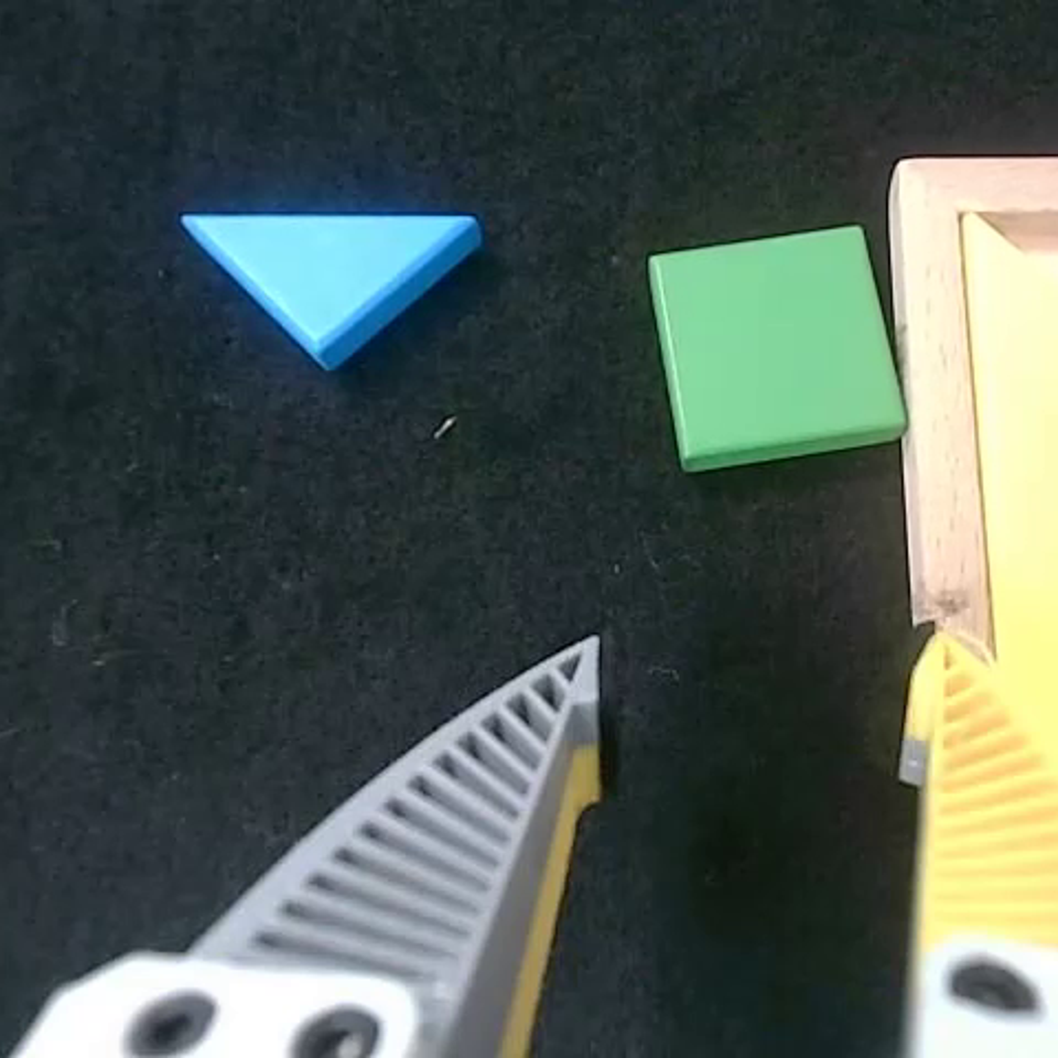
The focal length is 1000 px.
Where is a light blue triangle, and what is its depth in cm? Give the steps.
Position in the image: (338, 270)
Opposite edges: (331, 214), (331, 369)
Size in pixels = 369 - 214 = 155 px
Physical size ~ 2.5 cm
Distance from the camera = focal length * physical size / size in pixels = 1000 * 2.5 / 155 = 16.1 cm
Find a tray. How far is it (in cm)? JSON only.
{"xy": [931, 397], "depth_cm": 15.7}
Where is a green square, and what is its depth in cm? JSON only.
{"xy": [776, 344], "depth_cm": 15.5}
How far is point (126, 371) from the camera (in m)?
0.16
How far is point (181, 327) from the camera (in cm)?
16.5
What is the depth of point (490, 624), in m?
0.15
